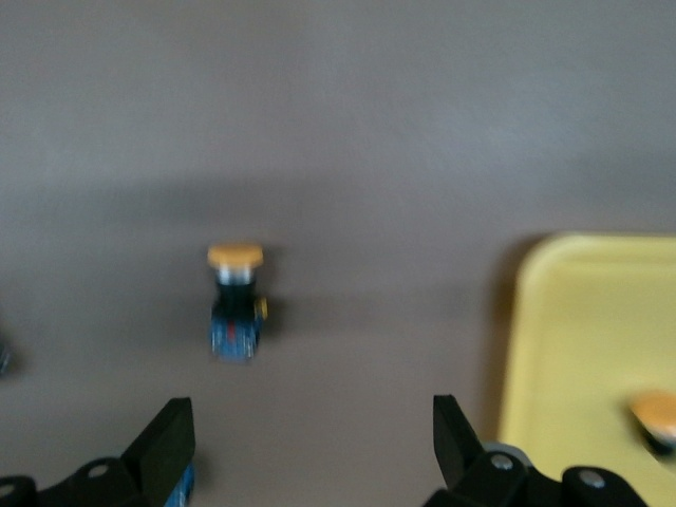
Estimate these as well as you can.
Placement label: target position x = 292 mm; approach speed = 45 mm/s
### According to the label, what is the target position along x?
The target position along x is 292 mm.

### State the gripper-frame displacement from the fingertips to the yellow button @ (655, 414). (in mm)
250 mm to the right, 77 mm down and 132 mm forward to reach the yellow button @ (655, 414).

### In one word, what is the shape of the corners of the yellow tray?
Rounded

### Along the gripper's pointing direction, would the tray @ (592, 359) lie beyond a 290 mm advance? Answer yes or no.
no

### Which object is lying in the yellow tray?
An object with an orange cap.

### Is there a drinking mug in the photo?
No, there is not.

